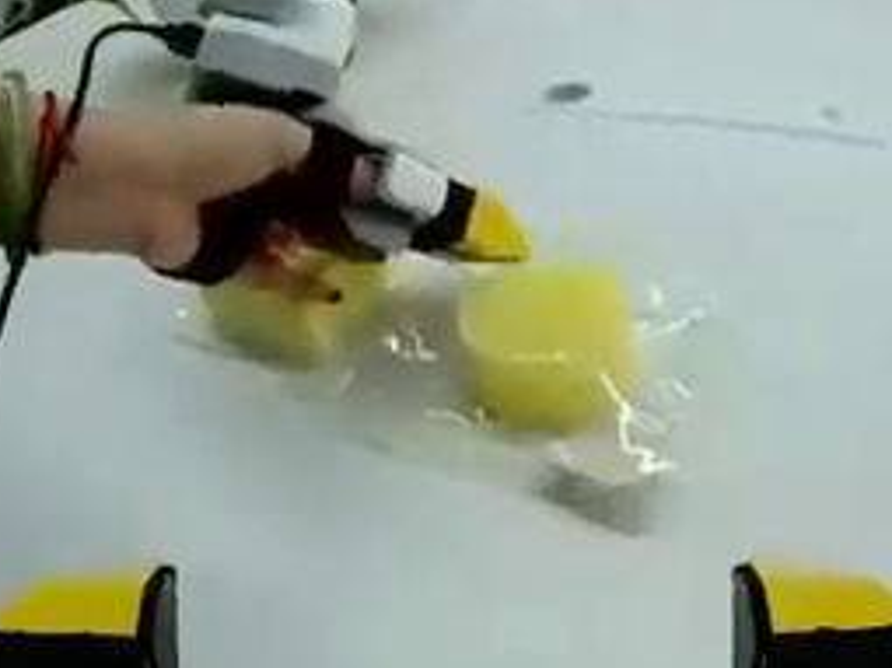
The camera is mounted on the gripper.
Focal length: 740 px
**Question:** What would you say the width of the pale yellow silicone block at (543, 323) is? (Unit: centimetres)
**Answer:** 6.9 cm

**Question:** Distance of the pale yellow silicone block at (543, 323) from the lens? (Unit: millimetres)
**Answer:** 308 mm

